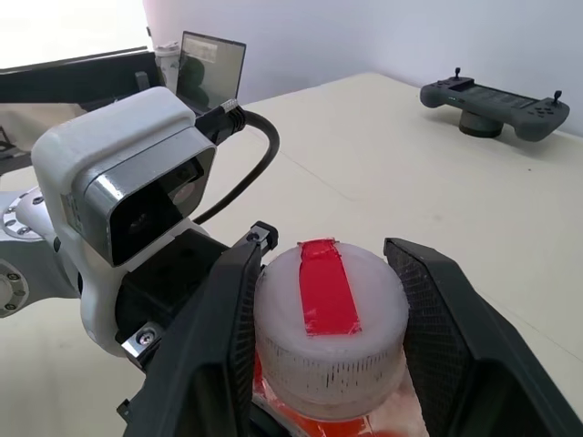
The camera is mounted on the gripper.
the cap near (330, 333), width 0.033 metres
Work out how far the cap near (330, 333) is from the camera's viewpoint. 0.075 metres
